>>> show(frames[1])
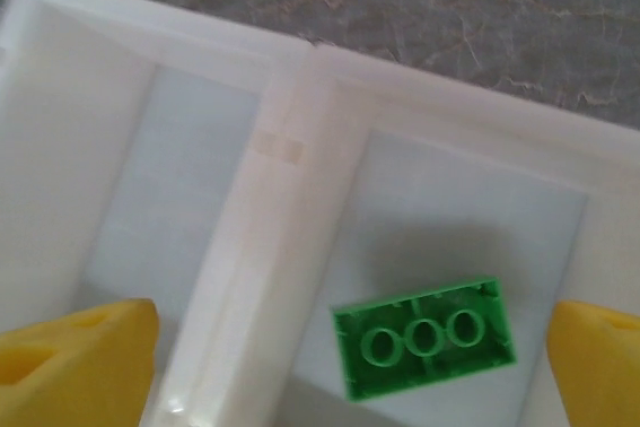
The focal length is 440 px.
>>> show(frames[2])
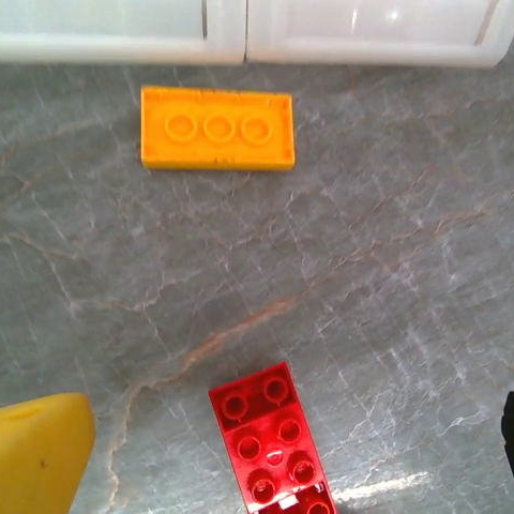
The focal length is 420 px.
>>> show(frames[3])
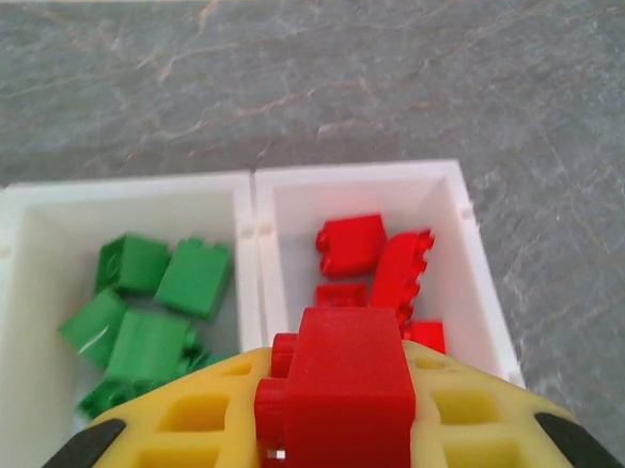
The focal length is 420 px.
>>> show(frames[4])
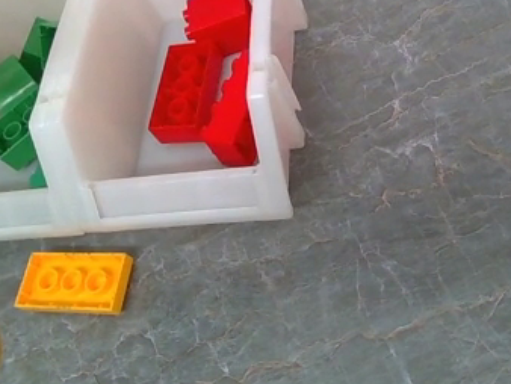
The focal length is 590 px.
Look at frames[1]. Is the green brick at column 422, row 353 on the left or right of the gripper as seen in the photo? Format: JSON {"estimate": "right"}
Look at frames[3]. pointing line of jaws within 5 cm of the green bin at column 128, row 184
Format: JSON {"estimate": false}
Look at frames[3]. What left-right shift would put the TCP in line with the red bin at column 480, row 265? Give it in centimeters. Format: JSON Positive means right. {"right_cm": 7.4}
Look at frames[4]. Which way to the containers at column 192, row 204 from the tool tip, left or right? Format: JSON {"estimate": "left"}
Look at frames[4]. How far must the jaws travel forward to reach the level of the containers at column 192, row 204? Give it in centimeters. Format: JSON {"estimate_cm": 18.4}
